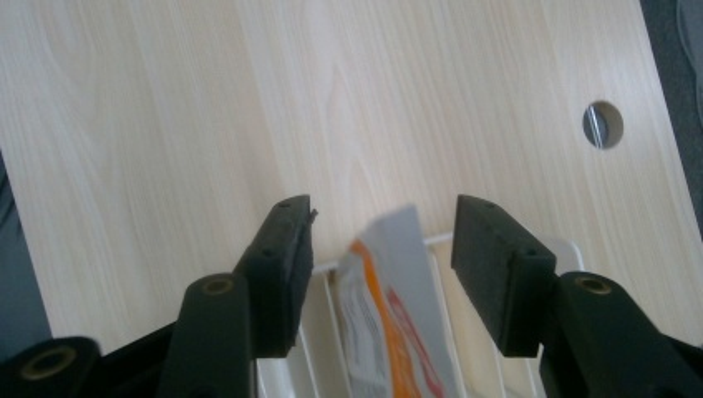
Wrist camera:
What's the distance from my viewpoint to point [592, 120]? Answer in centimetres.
35.9
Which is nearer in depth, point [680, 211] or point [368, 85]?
point [368, 85]
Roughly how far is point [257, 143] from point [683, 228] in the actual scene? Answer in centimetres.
43.5
